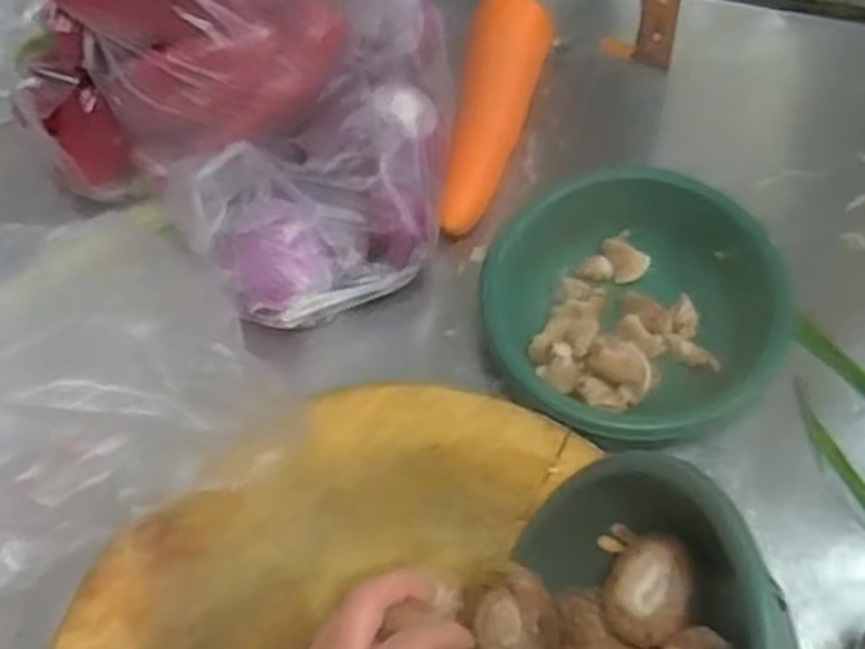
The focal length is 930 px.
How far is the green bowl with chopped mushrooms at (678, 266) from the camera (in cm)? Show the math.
Edge pixels: (478, 306), (794, 306)
Actual size ≈ 21.8 cm
Apparent size = 794 - 478 = 316 px
Distance = focal length * actual size / apparent size = 930 * 21.8 / 316 = 64.2 cm
